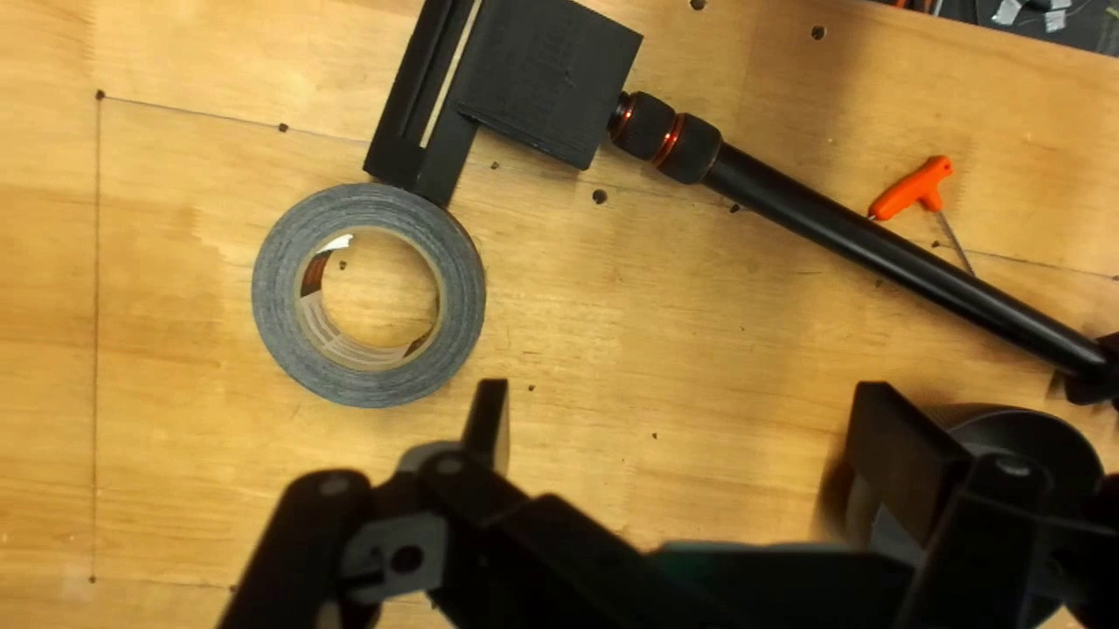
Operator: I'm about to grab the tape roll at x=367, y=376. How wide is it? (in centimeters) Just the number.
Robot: 12.6
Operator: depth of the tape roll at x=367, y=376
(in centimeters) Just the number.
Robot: 36.5
